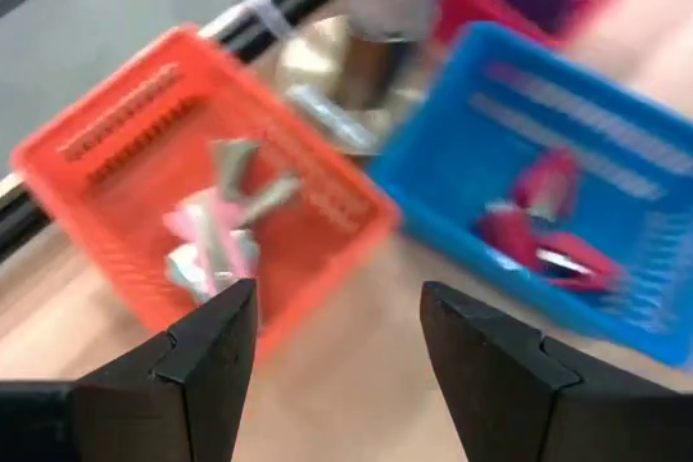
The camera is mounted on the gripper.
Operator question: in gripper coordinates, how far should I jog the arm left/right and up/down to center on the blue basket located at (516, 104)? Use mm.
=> 111 mm to the right, 45 mm up
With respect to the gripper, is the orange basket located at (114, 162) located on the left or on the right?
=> left
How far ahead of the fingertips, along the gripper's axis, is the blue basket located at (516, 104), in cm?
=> 15.3 cm
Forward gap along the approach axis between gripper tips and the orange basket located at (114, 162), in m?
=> 0.143 m
